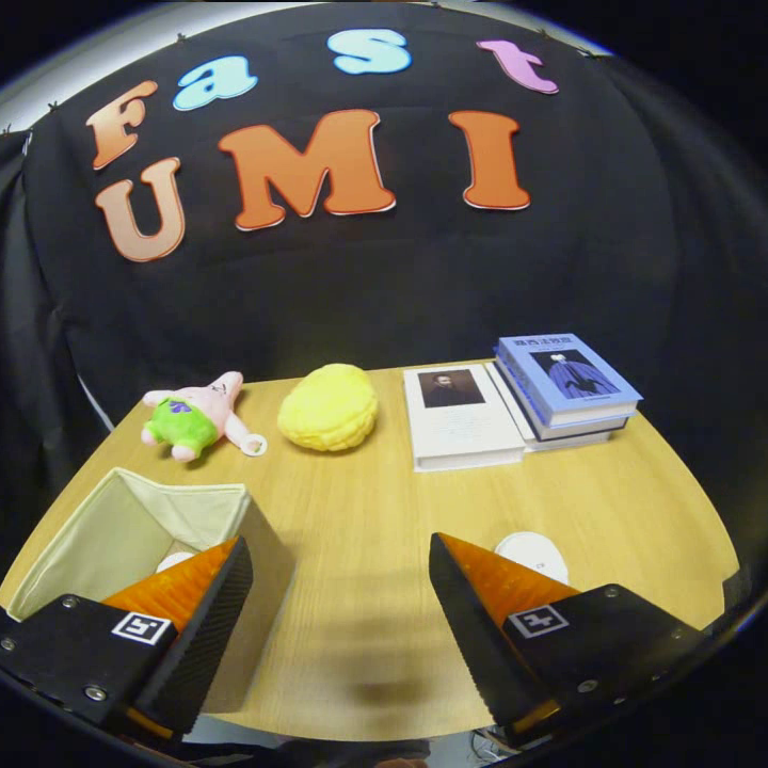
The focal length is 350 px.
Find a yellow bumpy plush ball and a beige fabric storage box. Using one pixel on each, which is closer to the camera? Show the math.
Yellow bumpy plush ball: pixel (329, 406), depth ≈ 50.5 cm
Beige fabric storage box: pixel (147, 523), depth ≈ 36.7 cm
Compare the depths: 36.7 < 50.5
Answer: beige fabric storage box
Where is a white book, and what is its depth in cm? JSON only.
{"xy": [459, 418], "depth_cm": 51.5}
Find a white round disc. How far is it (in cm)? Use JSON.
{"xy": [532, 553], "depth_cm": 28.5}
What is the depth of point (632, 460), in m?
0.387
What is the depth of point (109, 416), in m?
1.053
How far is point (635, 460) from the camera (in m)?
0.385
